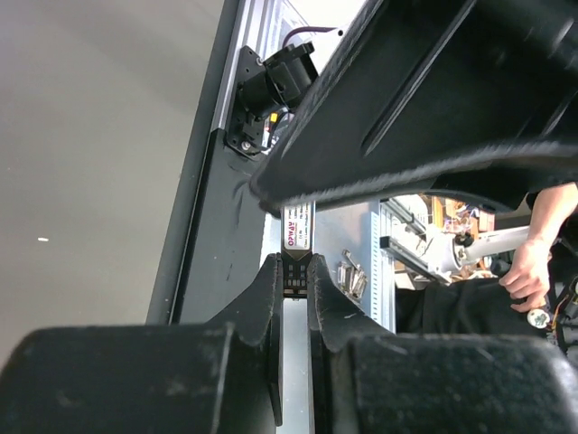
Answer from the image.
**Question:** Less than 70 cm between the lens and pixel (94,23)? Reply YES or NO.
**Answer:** YES.

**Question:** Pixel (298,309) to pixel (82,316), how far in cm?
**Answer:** 33.3 cm.

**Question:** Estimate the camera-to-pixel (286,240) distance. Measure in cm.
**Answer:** 14.3 cm.

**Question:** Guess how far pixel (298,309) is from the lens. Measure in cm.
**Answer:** 58.6 cm.

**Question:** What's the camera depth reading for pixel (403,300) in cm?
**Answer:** 118.8 cm.

